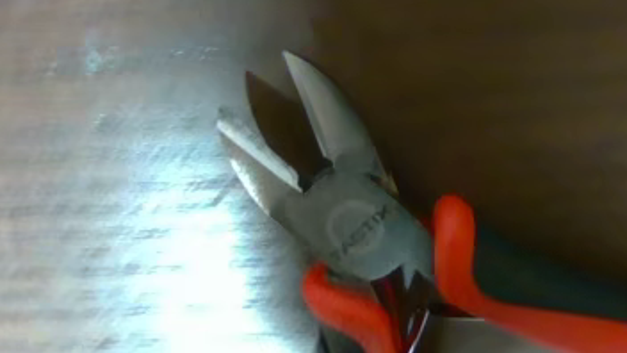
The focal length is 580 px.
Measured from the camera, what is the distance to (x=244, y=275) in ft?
0.287

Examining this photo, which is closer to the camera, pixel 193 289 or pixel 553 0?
pixel 553 0

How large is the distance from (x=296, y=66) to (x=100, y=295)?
0.048m

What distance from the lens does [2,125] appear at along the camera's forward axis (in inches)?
3.32

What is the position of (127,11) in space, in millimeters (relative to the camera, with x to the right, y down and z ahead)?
(-23, -20, 76)

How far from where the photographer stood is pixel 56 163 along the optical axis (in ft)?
0.279

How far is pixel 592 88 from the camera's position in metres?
0.071

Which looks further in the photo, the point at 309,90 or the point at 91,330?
the point at 91,330

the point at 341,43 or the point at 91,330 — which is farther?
the point at 91,330

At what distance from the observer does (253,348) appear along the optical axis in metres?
0.092

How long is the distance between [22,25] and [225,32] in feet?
0.087

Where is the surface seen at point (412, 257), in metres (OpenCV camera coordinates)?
(0.014, 0.011, 0.080)

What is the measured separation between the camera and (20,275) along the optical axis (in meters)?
0.093

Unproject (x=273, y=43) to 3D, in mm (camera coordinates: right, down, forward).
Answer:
(-5, -16, 75)

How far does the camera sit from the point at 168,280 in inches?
3.53

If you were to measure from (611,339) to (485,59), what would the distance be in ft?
0.143

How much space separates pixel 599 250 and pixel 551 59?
2.8 centimetres

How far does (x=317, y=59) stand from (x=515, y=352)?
5.3cm

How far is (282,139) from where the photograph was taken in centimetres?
7.9

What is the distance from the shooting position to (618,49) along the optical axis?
0.225 feet
